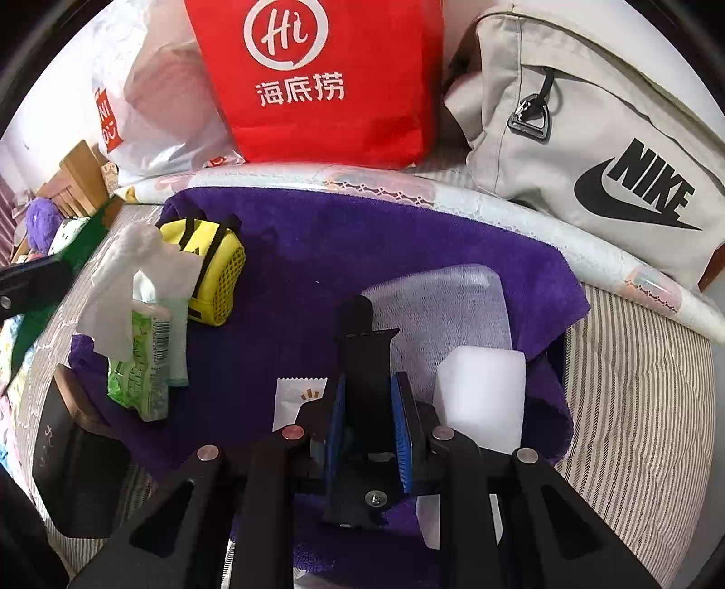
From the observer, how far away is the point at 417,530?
0.352ft

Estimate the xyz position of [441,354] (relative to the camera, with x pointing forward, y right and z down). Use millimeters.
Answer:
(147, 40, 26)

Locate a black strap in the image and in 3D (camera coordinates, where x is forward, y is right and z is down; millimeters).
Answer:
(367,362), at (129, 0, 25)

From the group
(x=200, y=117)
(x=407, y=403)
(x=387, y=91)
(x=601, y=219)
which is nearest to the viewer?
(x=407, y=403)

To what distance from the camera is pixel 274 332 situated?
0.562 ft

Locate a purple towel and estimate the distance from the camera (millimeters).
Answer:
(316,253), 197 millimeters

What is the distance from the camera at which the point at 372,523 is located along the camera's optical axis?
0.355 ft

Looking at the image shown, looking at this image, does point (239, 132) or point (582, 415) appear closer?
point (582, 415)

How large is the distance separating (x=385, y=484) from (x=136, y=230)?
0.206 m

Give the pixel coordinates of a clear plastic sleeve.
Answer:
[453, 308]

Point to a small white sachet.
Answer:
(295, 399)

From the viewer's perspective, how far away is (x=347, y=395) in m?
0.124

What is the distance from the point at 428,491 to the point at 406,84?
252mm

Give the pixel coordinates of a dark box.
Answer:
(76,458)

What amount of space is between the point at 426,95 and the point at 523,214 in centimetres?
12.8

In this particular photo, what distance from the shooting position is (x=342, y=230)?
190 millimetres

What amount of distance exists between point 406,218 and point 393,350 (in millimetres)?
85

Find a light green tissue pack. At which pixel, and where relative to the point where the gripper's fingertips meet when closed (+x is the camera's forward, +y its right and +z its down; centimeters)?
[145, 362], offset (-0.4, -13.4, -0.4)

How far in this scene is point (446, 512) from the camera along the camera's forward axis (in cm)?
5.2

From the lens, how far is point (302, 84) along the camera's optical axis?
0.185 metres

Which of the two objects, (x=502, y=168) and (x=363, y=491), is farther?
(x=502, y=168)

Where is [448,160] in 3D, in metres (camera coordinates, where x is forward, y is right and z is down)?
(0.258, 0.085, -0.156)

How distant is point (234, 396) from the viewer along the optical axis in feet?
0.498
